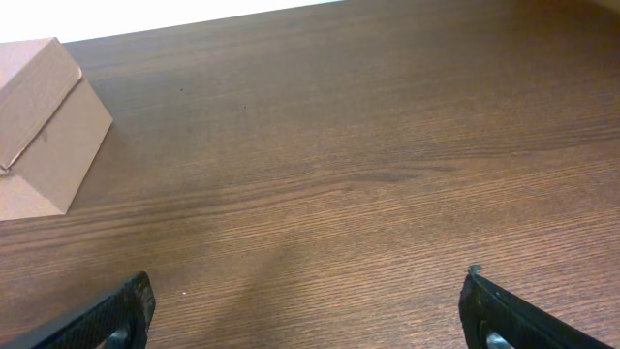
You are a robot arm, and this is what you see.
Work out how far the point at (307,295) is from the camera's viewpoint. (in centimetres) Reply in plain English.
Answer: In this image, the depth of the point at (307,295) is roughly 21.6 cm.
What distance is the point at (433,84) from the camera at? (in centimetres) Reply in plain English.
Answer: The camera is separated from the point at (433,84) by 37.0 cm.
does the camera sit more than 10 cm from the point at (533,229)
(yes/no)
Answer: yes
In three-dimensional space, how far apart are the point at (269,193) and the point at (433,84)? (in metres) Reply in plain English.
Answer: From the point at (269,193) to the point at (433,84) it is 0.238 m.
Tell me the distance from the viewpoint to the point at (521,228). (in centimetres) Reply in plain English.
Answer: From where the picture was taken, the point at (521,228) is about 23.8 cm away.
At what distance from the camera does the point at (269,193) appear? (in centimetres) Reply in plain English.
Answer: From where the picture was taken, the point at (269,193) is about 27.8 cm away.
